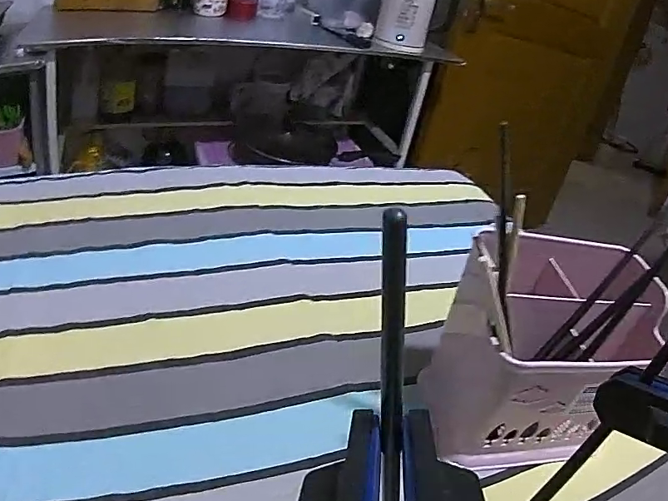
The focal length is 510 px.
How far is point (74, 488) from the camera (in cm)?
25.4
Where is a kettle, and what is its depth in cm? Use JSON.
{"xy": [407, 12], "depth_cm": 120.7}
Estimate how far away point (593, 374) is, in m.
0.31
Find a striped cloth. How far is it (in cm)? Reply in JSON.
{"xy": [78, 372], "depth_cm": 31.9}
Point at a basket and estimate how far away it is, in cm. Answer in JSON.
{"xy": [499, 409], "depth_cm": 31.6}
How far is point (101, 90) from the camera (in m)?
1.22
